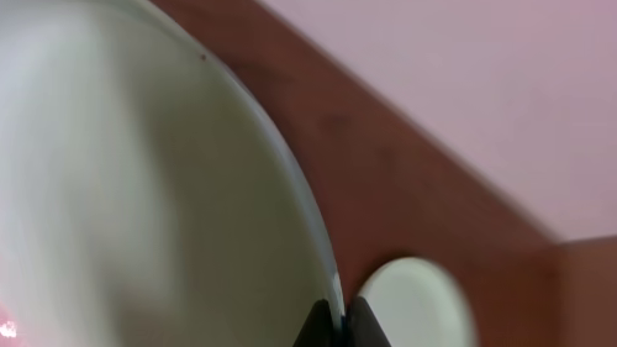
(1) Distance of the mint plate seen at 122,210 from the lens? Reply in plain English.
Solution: That's 0.122 metres.
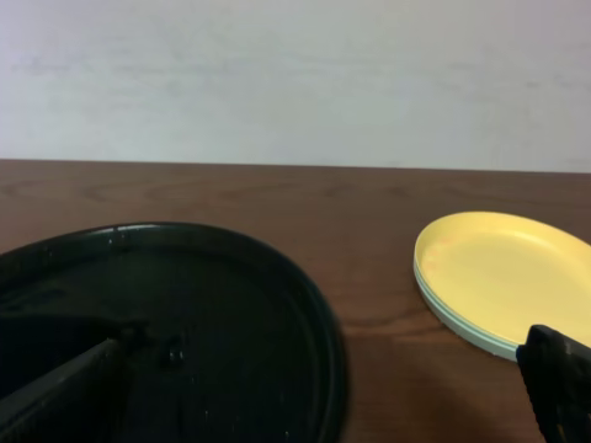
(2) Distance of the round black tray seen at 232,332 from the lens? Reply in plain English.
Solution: That's 0.321 metres.
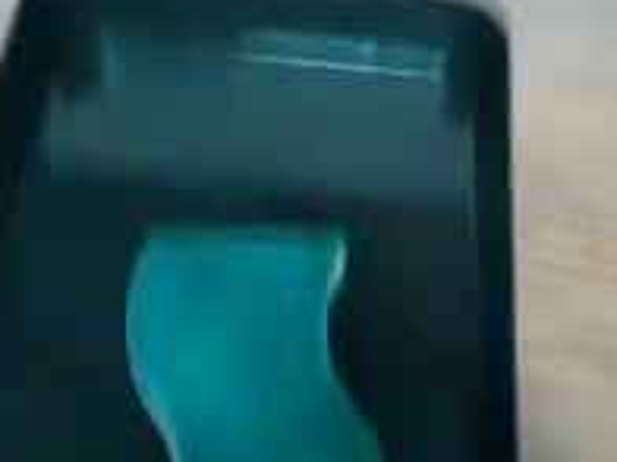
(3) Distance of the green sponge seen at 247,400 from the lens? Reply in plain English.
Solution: That's 0.322 metres.
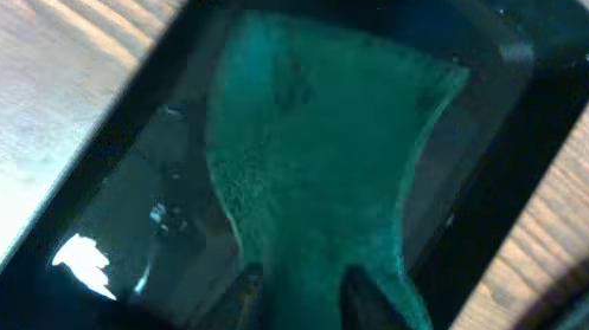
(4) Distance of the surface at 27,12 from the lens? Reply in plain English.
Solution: That's 0.172 metres.
